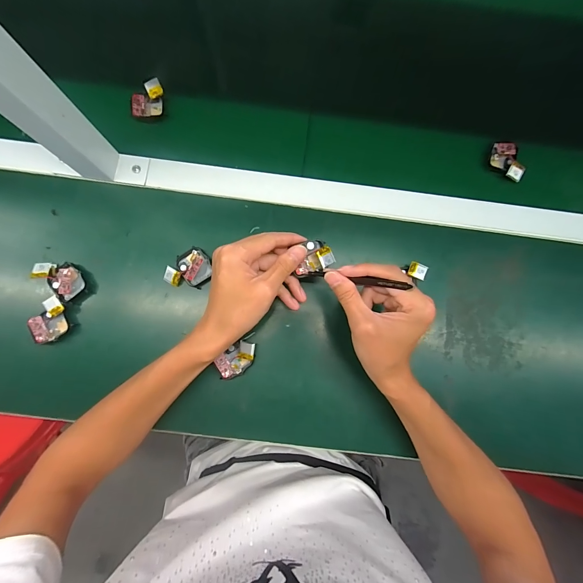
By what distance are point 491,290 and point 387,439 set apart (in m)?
0.232

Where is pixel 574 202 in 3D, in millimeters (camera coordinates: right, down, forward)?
(391, -123, 422)

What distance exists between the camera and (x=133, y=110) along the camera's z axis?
406 mm

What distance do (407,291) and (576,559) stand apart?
5.319 feet

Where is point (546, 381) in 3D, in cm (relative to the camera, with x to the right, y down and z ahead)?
(32.5, 11.5, 39.0)

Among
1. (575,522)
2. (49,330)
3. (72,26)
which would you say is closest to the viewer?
(49,330)

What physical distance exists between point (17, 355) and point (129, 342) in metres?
0.132

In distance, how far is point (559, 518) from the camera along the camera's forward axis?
1.195 meters

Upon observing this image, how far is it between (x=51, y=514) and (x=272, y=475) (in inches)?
9.30

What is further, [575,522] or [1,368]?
[575,522]

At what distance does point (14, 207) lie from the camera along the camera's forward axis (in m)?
0.387

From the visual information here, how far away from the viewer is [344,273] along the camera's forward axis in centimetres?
29.9

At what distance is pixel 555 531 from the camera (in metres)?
1.192

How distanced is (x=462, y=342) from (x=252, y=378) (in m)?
0.272

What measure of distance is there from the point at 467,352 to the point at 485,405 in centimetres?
6.8

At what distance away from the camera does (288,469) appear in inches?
16.61

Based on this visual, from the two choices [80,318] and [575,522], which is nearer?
[80,318]

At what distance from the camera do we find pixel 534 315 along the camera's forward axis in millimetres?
396

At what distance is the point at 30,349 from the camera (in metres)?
0.371

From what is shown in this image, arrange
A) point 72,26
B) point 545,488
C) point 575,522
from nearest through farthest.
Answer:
point 72,26 → point 545,488 → point 575,522

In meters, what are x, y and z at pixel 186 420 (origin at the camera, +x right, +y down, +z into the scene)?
(-0.129, 0.158, 0.377)

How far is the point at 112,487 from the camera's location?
0.966 meters
